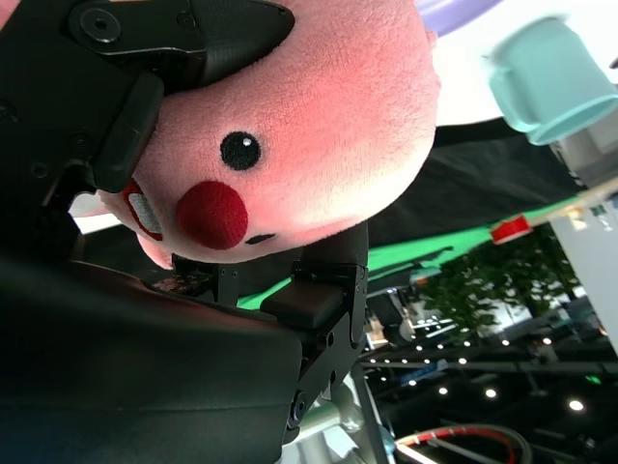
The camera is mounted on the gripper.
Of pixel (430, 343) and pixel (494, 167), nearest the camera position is pixel (494, 167).
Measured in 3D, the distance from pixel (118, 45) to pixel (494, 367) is 4.3m.
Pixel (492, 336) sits 4.1m from the camera.
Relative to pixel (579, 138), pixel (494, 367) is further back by 1.9m.
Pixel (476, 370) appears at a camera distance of 3.9m.
